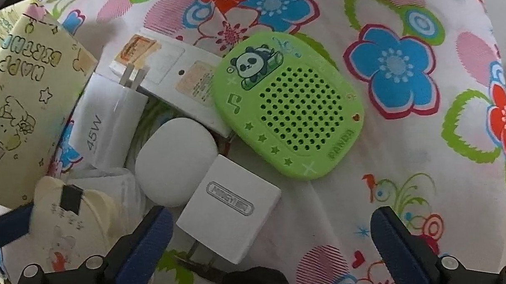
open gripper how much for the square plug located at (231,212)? 4.0 cm.
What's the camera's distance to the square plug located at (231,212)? 12.4 cm.
